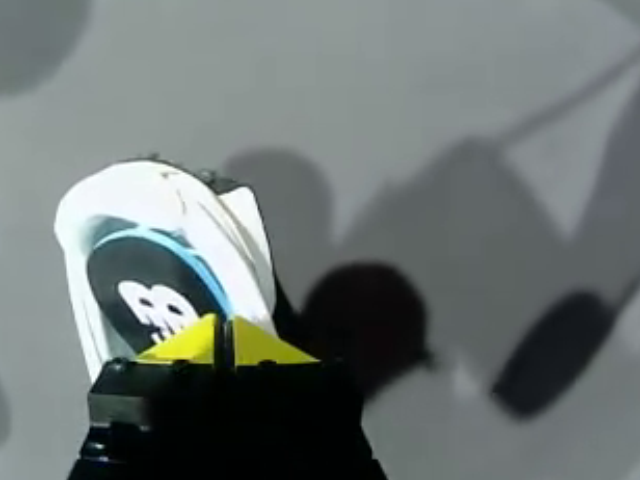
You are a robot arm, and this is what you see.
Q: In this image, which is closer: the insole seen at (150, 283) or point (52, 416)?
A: insole seen at (150, 283)
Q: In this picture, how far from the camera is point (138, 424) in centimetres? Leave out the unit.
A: 7.1
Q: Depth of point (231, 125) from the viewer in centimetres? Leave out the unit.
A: 25.7
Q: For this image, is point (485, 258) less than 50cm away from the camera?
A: yes
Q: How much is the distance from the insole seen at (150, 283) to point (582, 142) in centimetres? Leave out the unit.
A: 28.6
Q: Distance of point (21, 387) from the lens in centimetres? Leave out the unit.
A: 24.4
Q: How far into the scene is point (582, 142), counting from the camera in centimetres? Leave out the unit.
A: 26.8
